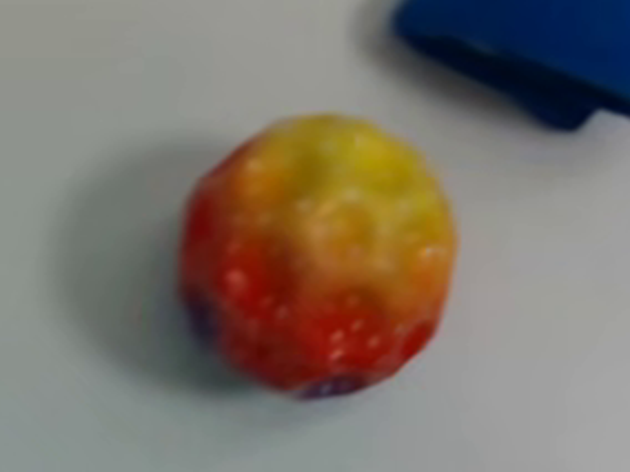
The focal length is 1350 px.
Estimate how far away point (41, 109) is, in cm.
38.3
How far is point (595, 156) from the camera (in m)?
0.387
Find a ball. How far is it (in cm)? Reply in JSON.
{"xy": [320, 253], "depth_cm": 31.8}
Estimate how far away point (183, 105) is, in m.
0.385
